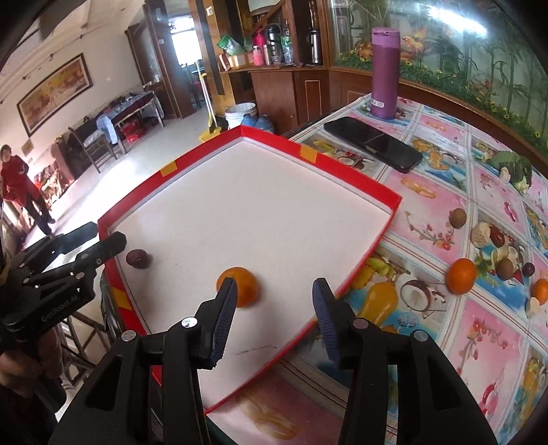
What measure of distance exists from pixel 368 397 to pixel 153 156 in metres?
2.811

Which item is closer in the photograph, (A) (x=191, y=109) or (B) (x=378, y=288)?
(B) (x=378, y=288)

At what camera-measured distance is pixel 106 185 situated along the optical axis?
2.057 metres

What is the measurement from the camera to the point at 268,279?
17.5 cm

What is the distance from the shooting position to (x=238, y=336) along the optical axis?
0.483 ft

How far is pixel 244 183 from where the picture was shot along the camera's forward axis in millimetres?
253

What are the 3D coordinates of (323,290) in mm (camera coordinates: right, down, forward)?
(26, 32, 103)

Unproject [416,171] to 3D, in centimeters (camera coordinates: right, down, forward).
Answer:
(21.4, -8.5, 25.1)

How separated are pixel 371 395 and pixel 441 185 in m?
0.307

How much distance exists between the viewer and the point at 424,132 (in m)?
0.334

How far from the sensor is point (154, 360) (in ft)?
0.205

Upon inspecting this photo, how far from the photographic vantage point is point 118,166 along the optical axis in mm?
2338

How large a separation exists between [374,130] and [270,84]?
1359 millimetres

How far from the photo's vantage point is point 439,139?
31.5 cm

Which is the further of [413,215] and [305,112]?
[305,112]

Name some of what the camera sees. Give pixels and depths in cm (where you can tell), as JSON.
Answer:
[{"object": "orange", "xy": [245, 285], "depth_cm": 14.7}, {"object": "loose fruit", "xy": [462, 275]}, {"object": "patterned tablecloth", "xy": [435, 218], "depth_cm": 19.6}]

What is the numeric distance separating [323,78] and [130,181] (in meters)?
2.147

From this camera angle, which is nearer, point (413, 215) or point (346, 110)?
point (413, 215)
